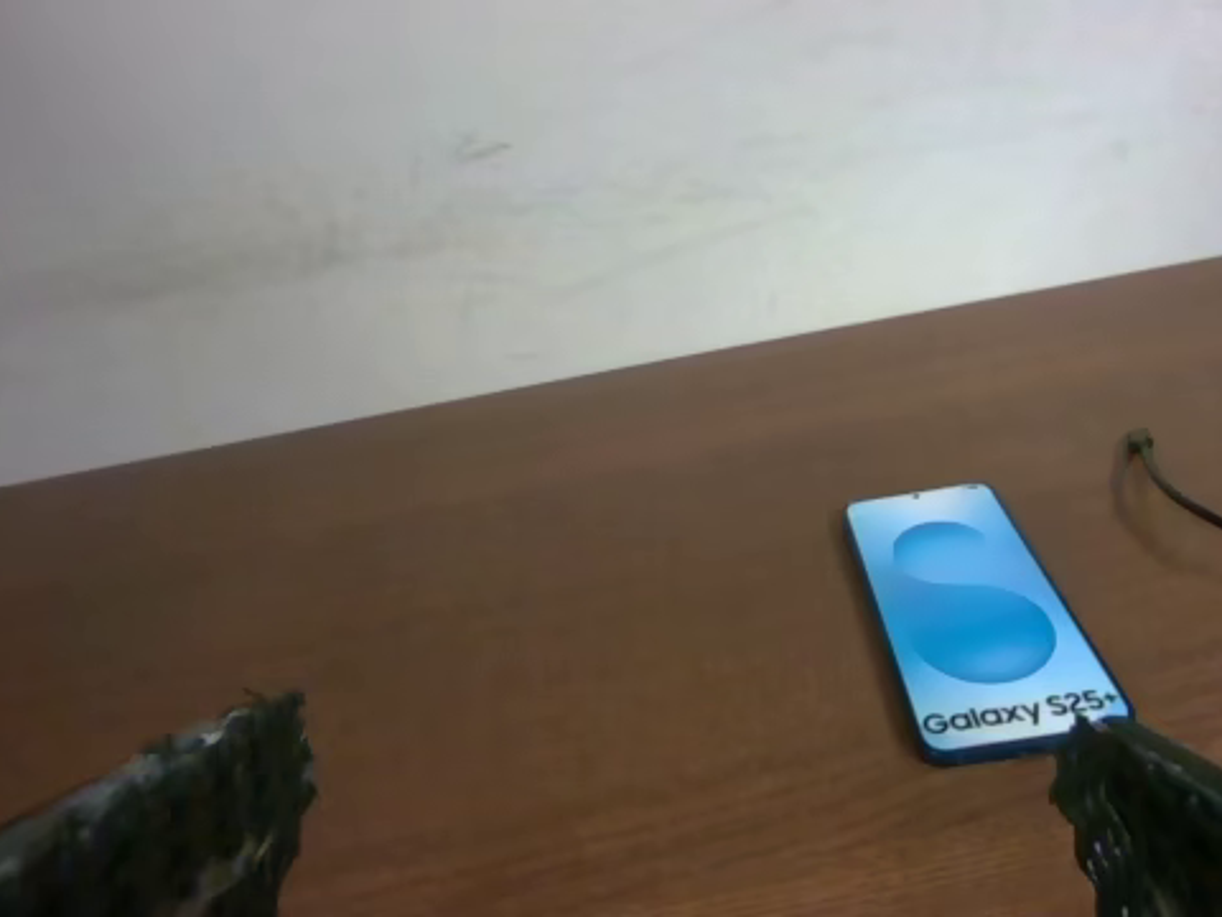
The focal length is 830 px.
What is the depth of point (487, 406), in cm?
60.6
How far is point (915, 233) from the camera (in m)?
0.608
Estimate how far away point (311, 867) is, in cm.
28.8
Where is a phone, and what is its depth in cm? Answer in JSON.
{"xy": [1001, 671], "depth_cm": 31.0}
